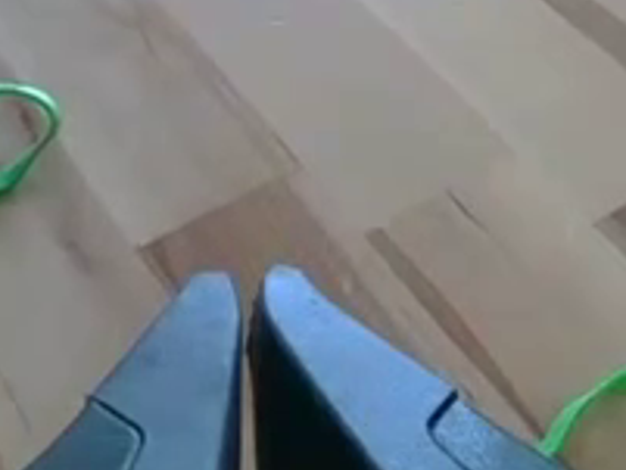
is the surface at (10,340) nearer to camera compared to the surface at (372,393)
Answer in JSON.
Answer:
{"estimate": false}
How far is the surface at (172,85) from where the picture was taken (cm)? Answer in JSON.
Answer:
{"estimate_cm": 23.7}
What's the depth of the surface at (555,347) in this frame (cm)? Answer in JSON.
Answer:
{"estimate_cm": 21.2}
